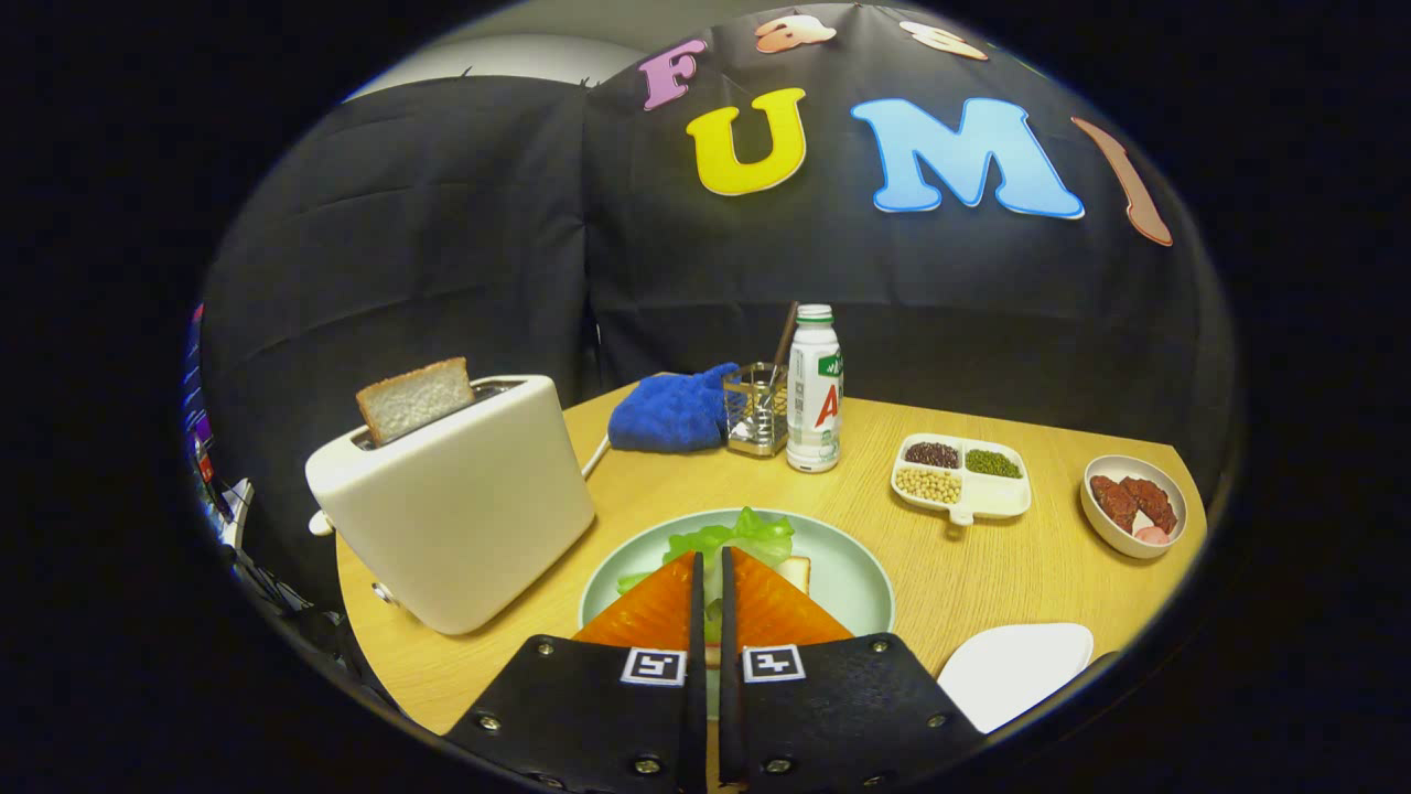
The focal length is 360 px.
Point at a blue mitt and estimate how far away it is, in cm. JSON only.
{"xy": [675, 410], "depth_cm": 46.7}
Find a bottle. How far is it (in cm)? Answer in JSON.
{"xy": [817, 392], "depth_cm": 36.4}
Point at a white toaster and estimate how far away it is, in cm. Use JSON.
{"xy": [463, 518], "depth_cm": 17.7}
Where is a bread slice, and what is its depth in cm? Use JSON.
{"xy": [416, 397], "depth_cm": 19.6}
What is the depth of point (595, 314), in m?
1.010
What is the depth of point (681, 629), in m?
0.084
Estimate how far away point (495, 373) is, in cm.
85.0
